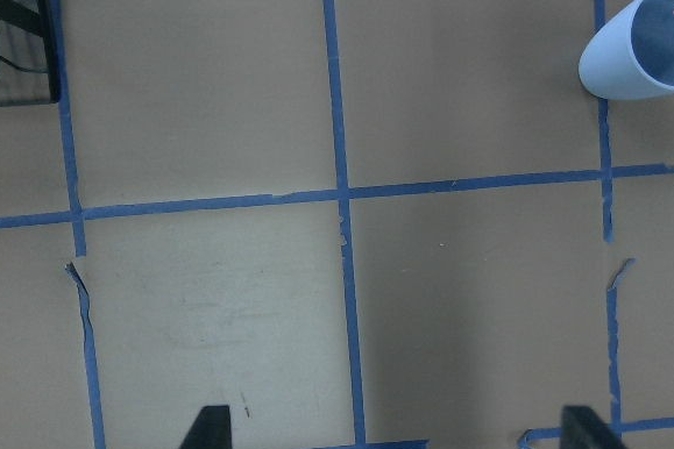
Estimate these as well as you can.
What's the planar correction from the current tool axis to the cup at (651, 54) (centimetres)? 24.4 centimetres to the right, then 17.0 centimetres up
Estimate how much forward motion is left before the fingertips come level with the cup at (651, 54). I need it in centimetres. approx. 32.6 centimetres
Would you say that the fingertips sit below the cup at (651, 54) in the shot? yes
